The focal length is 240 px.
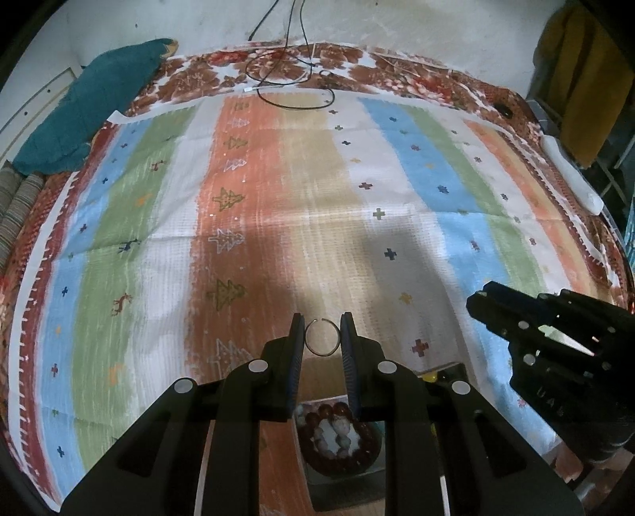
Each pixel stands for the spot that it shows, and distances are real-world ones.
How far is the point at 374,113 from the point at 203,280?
482 millimetres

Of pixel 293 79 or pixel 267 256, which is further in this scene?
pixel 293 79

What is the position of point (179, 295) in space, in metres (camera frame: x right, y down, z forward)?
(-0.148, 0.035, 0.222)

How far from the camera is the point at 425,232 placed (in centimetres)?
30.0

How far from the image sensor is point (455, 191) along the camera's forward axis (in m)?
0.36

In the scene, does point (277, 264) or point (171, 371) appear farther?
point (277, 264)

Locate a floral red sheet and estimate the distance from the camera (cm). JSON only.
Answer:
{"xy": [397, 76], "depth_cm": 60.0}

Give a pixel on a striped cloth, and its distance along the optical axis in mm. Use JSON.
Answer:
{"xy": [278, 206], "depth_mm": 297}

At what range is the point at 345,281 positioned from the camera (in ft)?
0.85

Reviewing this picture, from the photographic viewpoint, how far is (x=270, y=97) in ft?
1.47

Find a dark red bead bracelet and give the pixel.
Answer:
(339, 437)

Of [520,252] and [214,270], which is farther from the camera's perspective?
[520,252]

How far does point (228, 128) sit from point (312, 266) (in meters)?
0.32

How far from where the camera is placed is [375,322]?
239 mm

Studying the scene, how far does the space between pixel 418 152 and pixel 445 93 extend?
491 millimetres

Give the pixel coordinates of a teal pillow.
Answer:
(87,115)

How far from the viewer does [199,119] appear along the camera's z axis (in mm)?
390

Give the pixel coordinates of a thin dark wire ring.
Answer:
(322, 355)

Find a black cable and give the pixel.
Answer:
(294, 79)

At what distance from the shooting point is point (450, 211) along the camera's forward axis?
1.078ft

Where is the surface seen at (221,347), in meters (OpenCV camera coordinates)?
(-0.092, 0.079, 0.201)

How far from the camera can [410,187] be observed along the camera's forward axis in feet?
1.13
